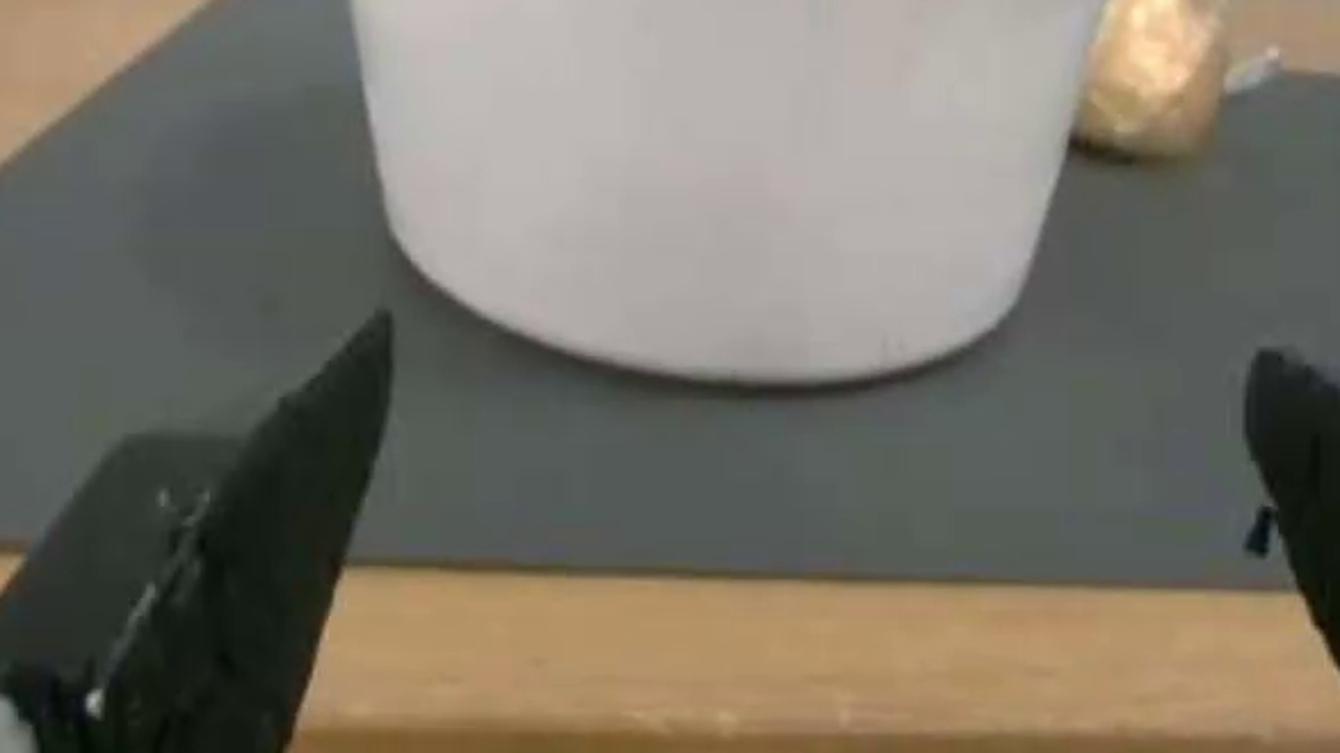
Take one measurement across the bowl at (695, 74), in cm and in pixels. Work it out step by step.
Physical span: about 18.7 cm
Edges: (353, 18), (1069, 136)
Span in the image = sqrt((1069 - 353)^2 + (136 - 18)^2) = 726 px
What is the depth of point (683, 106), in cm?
24.5
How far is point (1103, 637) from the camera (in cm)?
23.1
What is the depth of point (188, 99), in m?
0.404
